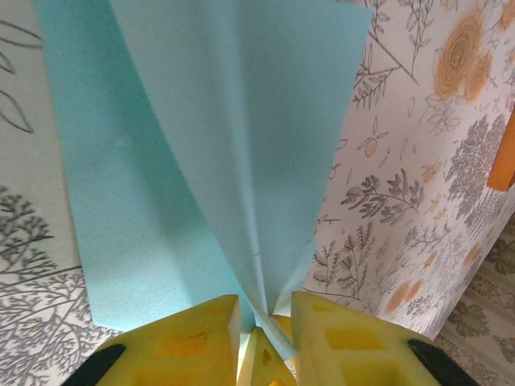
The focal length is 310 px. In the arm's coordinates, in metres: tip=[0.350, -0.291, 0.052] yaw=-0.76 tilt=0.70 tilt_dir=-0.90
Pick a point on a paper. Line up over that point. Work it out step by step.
Paper: pixel (201, 145)
Where the gripper would land: (208, 252)
Offset right in the image ~ 0.003 m
Offset up in the image ~ 0.042 m
Image right, in the arm's axes = (cos(yaw), sin(yaw)) = (cos(-0.76), sin(-0.76)) = (0.725, -0.689)
Image up, in the arm's axes = (-sin(yaw), cos(yaw)) = (0.689, 0.725)
Move = offset right * image right + offset up * image up = 0.003 * (0.725, -0.689) + 0.042 * (0.689, 0.725) = (0.031, 0.028) m
New position = tip + move = (0.350, -0.291) + (0.031, 0.028) = (0.381, -0.263) m
Length of the move = sqrt(0.031**2 + 0.028**2) = 0.042 m
Lined up to begin with (within 0.02 m)? 0.042 >= 0.02, so no
